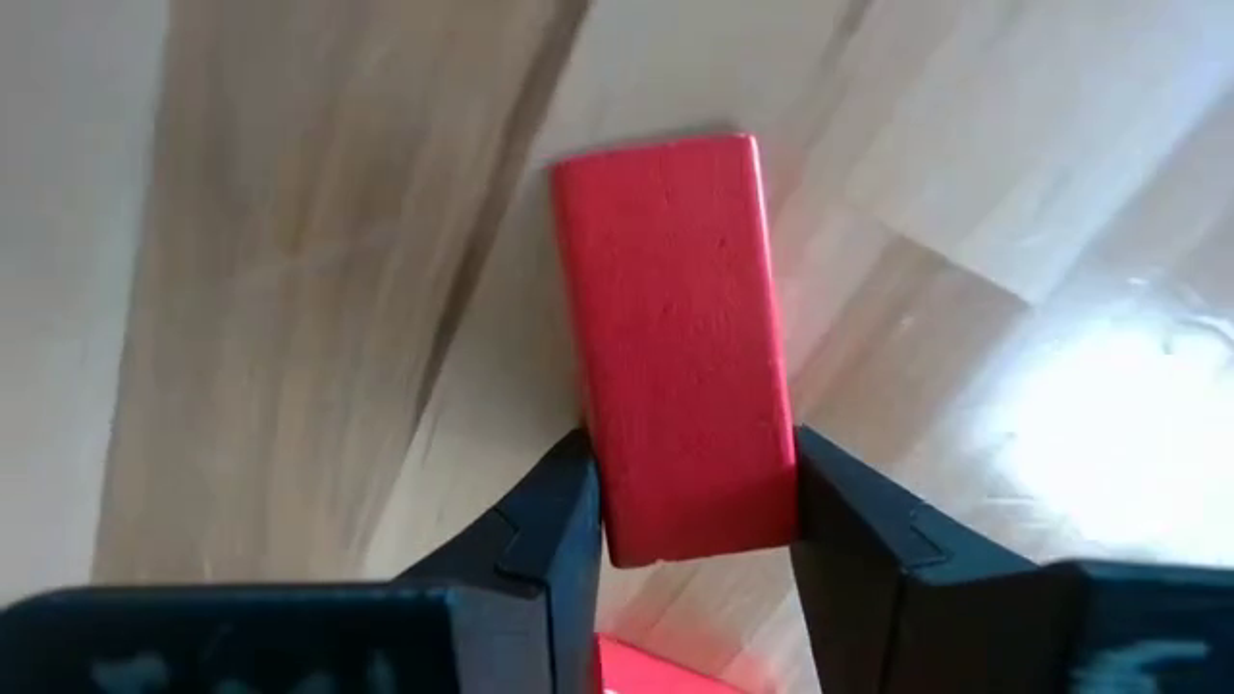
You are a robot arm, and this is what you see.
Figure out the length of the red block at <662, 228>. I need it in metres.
I'd guess 0.057 metres.

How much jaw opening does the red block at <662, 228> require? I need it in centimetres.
Something like 2.7 centimetres.

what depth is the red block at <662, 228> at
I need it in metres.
0.084 metres or so.

